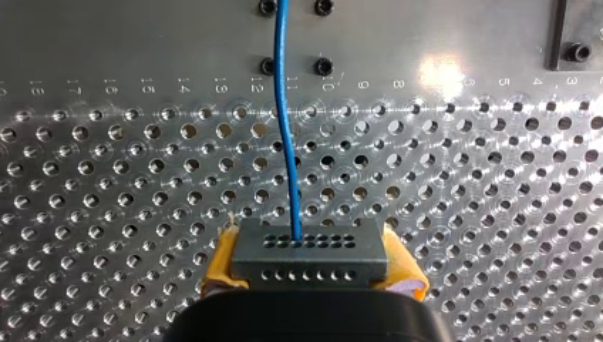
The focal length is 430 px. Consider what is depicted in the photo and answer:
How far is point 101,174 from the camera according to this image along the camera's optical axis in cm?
25.0

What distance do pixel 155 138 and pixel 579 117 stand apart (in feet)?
0.814

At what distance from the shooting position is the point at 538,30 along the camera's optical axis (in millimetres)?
238

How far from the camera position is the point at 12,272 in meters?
0.265

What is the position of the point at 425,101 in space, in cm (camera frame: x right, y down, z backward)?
(7.1, -4.7, -24.7)

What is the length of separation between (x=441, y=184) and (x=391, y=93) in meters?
0.064

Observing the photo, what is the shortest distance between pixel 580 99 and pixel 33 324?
36.4cm

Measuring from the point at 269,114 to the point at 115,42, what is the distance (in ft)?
0.295

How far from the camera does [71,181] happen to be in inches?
9.91

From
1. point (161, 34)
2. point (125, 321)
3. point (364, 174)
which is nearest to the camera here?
point (161, 34)

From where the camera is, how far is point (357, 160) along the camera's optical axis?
262 mm

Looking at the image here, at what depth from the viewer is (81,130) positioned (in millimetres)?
244

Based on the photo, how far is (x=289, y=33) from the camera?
0.232 metres

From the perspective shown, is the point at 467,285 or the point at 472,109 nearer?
the point at 472,109

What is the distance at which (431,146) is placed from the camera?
254mm

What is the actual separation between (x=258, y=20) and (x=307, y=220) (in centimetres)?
11.9

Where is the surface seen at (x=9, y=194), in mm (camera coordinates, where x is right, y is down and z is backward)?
(-172, 7, -251)

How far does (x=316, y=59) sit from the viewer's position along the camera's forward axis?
23.7 cm

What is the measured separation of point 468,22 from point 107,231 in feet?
0.790

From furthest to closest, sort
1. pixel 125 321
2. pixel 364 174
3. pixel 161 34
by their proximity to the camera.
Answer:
pixel 125 321
pixel 364 174
pixel 161 34

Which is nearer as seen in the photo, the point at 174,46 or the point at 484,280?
the point at 174,46

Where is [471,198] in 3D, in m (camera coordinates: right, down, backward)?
(0.104, 0.010, -0.265)
